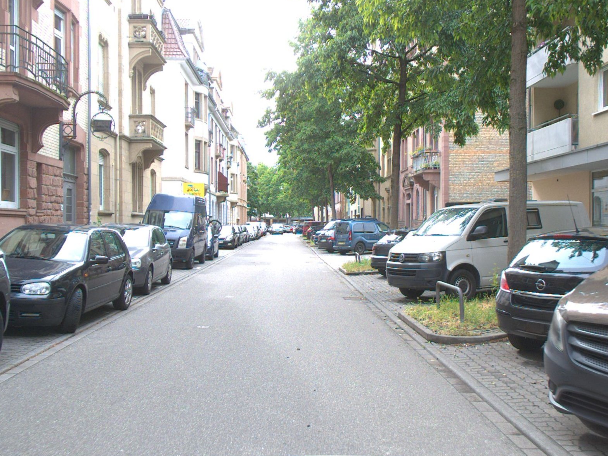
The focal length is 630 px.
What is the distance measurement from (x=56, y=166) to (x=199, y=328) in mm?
10203

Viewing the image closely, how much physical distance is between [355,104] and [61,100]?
481 inches

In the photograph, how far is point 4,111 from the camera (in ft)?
46.7

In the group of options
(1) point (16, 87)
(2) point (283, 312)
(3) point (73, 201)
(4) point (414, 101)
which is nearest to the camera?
(2) point (283, 312)

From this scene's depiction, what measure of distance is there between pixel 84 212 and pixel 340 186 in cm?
3826

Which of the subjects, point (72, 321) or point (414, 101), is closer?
point (72, 321)

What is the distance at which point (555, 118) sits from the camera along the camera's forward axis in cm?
2452

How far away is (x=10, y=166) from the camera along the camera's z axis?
15546 mm

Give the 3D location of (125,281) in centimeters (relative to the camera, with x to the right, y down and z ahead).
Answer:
(-315, 90, 1106)

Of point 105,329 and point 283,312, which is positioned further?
point 283,312

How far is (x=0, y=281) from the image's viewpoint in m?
6.57

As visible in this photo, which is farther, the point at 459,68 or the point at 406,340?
the point at 459,68

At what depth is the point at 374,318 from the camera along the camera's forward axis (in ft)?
35.1

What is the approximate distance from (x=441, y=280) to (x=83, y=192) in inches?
496

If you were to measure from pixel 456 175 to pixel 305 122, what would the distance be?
19882 millimetres

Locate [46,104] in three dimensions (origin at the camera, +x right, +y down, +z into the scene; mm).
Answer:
(-6295, -2878, 15314)

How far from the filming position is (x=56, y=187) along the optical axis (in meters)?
17.5

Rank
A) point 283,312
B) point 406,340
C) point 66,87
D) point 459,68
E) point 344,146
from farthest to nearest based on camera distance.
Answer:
point 344,146, point 66,87, point 459,68, point 283,312, point 406,340

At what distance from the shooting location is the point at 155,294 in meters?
13.8

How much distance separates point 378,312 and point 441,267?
5.23 ft

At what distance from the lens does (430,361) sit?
7.40 meters

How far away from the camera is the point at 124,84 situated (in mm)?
24291

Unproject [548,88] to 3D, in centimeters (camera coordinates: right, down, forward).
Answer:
(942, -512, 2408)
